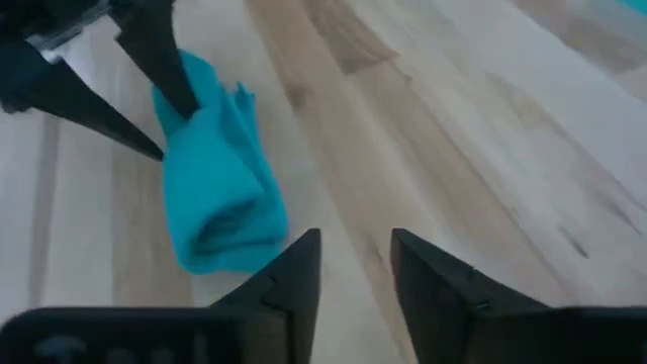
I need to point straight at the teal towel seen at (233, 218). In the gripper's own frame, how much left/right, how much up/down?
0.059 metres to the left and 0.021 metres down
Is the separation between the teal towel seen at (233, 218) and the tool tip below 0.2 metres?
yep
